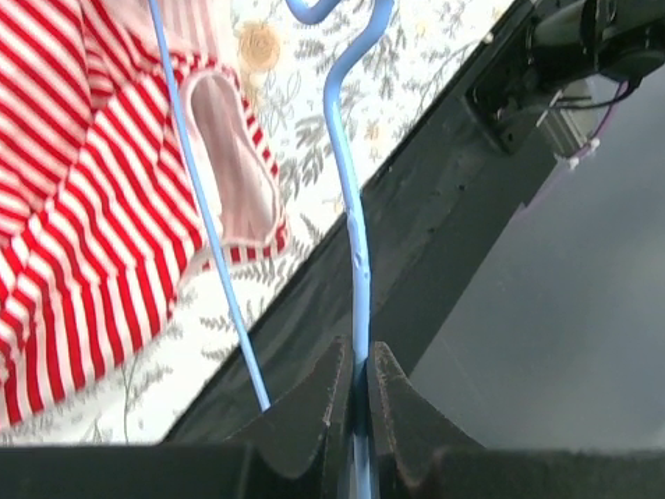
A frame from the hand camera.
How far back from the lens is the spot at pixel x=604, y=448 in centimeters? approx. 54.4cm
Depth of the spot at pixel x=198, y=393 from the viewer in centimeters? approx. 33.2cm
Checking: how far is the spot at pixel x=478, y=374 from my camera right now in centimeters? approx. 45.3cm
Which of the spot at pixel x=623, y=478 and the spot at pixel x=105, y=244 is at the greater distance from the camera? the spot at pixel x=105, y=244
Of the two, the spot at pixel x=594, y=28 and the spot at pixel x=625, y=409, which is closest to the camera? the spot at pixel x=594, y=28
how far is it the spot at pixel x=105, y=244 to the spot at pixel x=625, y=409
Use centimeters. approx. 55.3cm
